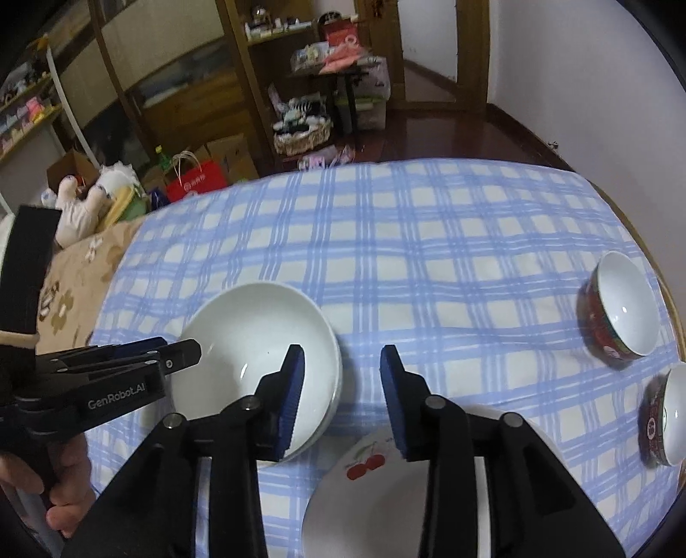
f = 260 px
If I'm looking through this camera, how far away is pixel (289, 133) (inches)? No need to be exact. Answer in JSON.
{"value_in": 41}

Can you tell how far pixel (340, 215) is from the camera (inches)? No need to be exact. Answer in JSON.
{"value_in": 12}

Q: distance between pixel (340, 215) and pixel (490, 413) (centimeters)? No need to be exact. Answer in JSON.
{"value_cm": 26}

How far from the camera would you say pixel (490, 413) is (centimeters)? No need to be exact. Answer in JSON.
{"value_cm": 14}

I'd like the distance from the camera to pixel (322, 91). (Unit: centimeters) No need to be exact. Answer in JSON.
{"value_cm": 118}

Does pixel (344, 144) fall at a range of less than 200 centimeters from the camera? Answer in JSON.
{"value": true}

